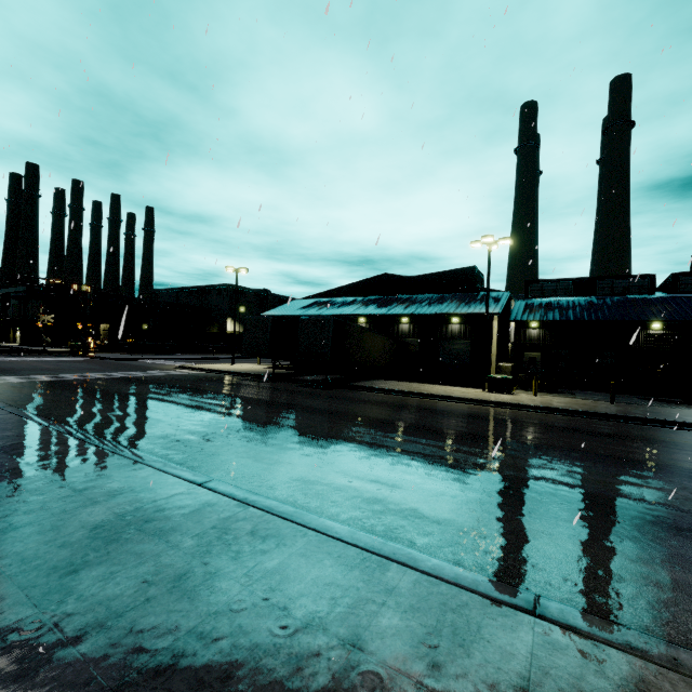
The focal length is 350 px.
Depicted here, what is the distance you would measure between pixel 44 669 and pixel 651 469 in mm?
11701

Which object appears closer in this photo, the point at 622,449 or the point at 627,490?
the point at 627,490

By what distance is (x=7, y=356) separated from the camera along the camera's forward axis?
1473 inches

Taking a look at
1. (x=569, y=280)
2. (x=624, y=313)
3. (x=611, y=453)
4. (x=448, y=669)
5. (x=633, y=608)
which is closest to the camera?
(x=448, y=669)

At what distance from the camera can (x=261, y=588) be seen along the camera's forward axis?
3.49m

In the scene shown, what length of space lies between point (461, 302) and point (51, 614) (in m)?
29.9

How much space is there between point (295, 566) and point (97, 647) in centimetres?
180

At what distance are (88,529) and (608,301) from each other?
38114 millimetres

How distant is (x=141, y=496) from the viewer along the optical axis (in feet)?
17.6

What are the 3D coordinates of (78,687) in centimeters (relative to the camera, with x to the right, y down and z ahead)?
(-188, 240, 243)

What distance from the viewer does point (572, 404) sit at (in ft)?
58.9

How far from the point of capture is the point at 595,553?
488 cm

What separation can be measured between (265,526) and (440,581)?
2320 millimetres

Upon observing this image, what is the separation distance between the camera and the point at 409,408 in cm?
1622

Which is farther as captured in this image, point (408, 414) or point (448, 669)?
point (408, 414)

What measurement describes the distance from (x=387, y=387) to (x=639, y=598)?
17980 millimetres

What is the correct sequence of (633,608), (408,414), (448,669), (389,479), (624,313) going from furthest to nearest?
(624,313) > (408,414) > (389,479) > (633,608) > (448,669)

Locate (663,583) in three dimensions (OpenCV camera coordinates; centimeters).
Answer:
(393, 294, 428)

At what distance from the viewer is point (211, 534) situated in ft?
14.5

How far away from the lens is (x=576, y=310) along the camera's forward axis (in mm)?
29781

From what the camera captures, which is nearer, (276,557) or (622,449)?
(276,557)

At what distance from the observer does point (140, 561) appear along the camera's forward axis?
3822mm

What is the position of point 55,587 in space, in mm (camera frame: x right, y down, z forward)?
(-2830, 2356, 3373)
